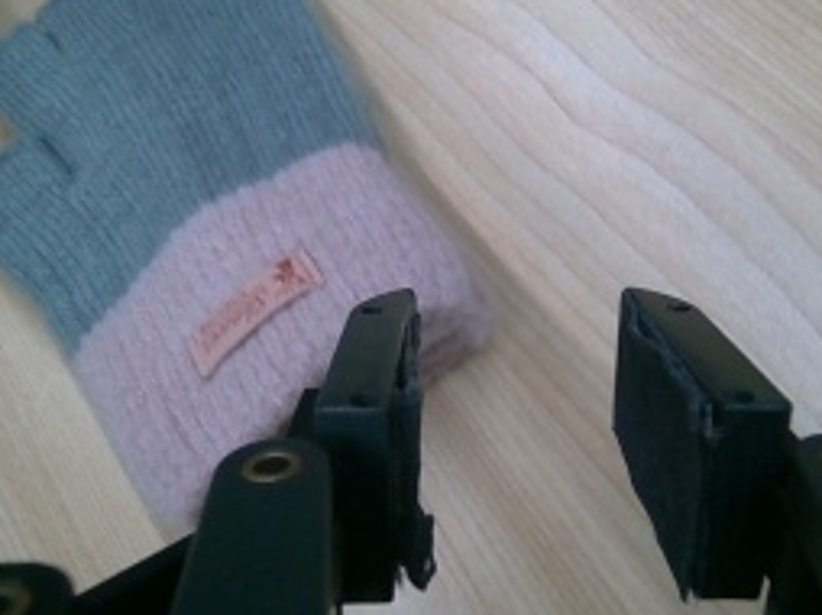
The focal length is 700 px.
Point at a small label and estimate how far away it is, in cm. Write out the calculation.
Position in the image: (289, 279)
Endpoints: (196, 357), (308, 264)
Size in the image = √((308 − 196)² + (357 − 264)²) = 146 px
Physical size ≈ 2.9 cm
Distance = focal length × physical size ÷ size in the image = 700 × 2.9 ÷ 146 = 13.9 cm
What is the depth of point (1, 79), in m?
0.19
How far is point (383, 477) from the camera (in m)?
0.07
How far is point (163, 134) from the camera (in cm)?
18.1
